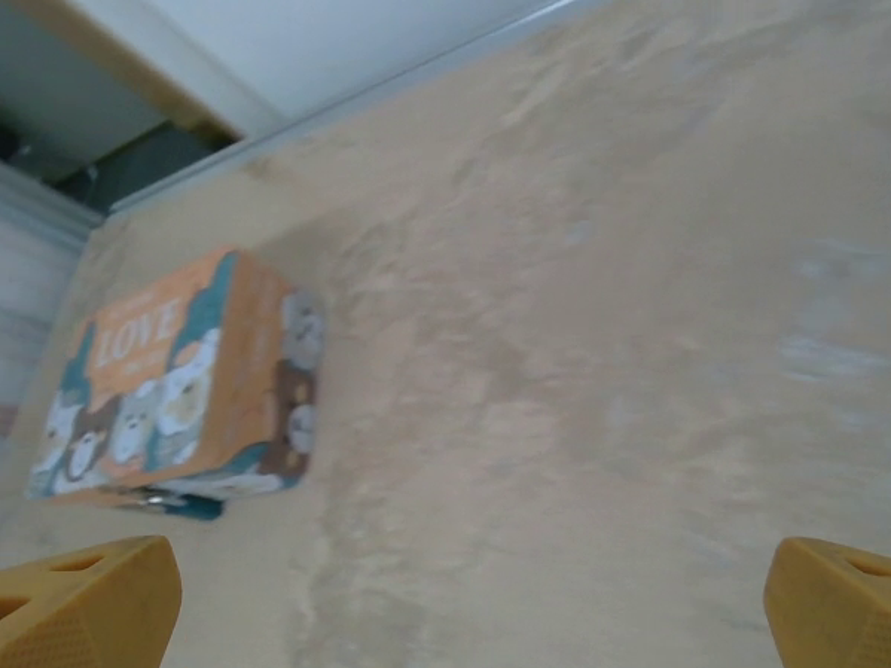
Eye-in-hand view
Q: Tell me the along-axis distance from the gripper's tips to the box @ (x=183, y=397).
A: Approximately 7.4 inches
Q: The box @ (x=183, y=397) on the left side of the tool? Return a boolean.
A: True
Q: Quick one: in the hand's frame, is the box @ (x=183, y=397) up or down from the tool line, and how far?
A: Down by 3.0 inches
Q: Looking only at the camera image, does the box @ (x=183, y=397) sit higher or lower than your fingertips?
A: Higher
